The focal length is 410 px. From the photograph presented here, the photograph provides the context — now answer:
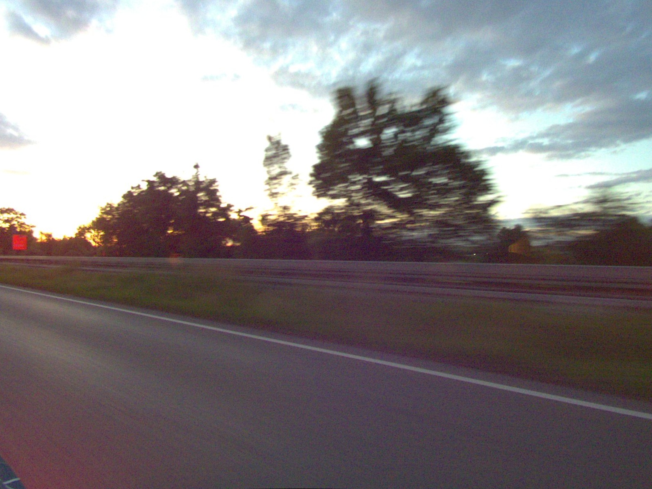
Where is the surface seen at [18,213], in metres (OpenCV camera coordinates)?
(-59.39, -5.85, 74.88)

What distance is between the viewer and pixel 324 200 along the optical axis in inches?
1017

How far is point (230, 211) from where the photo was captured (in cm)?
3600

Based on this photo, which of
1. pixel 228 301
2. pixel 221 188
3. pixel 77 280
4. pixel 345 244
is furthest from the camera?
pixel 221 188

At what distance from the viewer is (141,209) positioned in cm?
3615

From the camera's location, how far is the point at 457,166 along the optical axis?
20542mm

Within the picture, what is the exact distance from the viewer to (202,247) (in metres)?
34.0

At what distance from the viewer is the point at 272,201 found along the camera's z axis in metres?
28.8

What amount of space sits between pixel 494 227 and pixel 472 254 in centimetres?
264

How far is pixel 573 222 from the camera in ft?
61.6

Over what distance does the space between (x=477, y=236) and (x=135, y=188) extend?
36071mm

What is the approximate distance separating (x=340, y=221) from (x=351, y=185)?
2955mm

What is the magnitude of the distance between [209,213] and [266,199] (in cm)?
778

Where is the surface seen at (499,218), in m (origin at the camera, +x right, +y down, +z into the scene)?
(8.35, -1.21, 20.19)

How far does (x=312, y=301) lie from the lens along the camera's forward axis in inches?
344

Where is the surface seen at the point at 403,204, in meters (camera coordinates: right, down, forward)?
(4.04, -2.04, 21.65)

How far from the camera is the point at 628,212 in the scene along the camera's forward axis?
1782cm

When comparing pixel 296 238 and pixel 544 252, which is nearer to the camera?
pixel 544 252

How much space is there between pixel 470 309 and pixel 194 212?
30106 mm

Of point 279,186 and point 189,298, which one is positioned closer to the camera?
point 189,298

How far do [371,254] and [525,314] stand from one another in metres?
17.2

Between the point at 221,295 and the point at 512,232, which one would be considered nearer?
the point at 221,295

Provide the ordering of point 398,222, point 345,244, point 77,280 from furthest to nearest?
point 345,244 → point 398,222 → point 77,280
